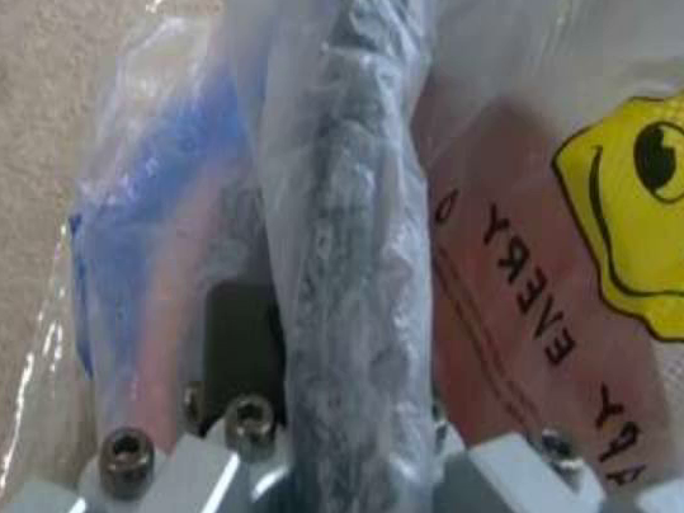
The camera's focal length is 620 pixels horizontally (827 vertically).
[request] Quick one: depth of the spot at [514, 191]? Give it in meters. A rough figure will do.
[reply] 0.23 meters
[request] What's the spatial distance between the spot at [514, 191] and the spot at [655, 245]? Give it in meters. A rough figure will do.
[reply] 0.04 meters
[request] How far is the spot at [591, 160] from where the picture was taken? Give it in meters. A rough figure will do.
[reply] 0.21 meters
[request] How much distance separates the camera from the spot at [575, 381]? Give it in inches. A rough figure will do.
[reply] 10 inches
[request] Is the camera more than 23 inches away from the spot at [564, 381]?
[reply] no
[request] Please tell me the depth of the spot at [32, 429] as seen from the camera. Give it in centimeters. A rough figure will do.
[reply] 33 centimeters
